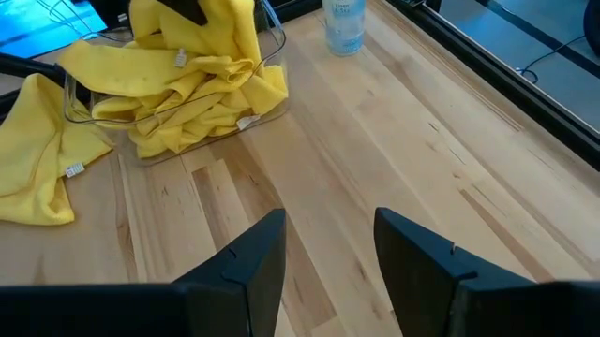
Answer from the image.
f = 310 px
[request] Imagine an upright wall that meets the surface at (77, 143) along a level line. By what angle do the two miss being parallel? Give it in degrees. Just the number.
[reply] 87
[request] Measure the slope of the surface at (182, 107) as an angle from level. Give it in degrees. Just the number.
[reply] 76
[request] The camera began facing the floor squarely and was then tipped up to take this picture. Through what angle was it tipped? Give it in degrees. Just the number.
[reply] 32
